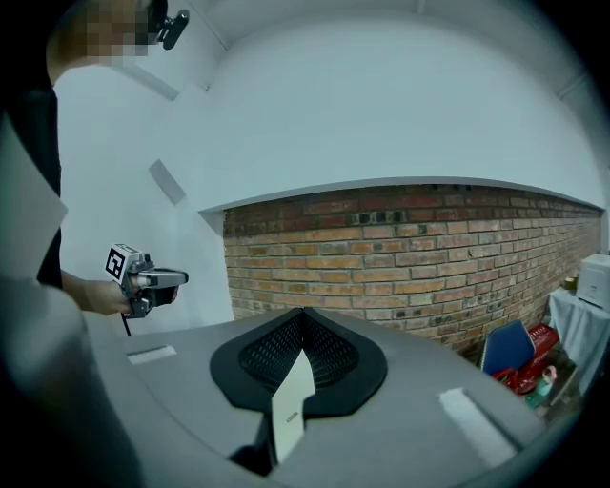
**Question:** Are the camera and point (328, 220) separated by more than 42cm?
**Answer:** Yes

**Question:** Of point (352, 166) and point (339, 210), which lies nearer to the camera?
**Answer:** Point (352, 166)

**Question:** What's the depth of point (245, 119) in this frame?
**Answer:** 51.4cm

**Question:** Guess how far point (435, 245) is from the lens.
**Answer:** 47.2cm

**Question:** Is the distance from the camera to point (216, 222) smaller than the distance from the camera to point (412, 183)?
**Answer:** No

